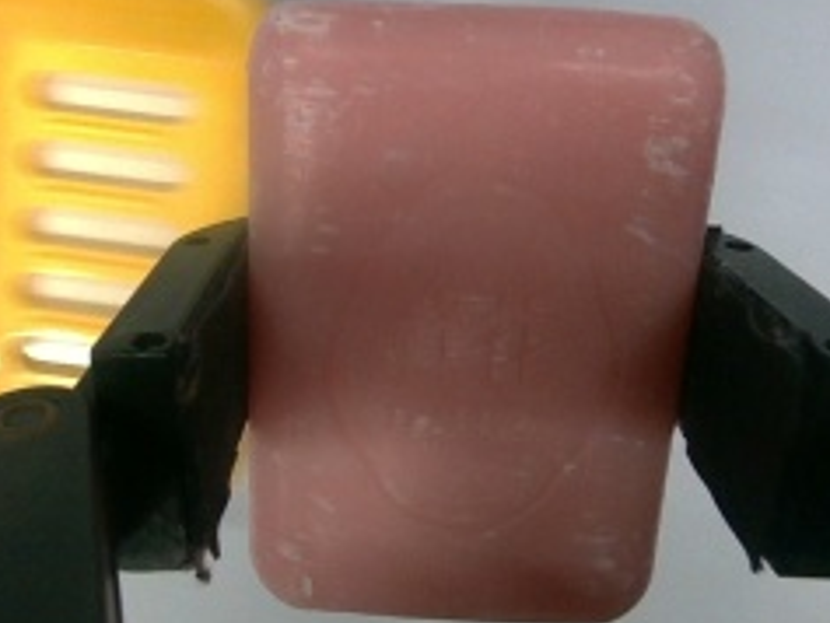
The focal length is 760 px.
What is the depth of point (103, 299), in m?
0.199
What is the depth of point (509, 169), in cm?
7.5
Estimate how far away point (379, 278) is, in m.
0.078
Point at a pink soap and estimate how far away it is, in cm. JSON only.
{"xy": [488, 138], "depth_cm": 7.4}
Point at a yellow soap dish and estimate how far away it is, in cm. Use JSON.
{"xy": [54, 141], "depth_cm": 19.4}
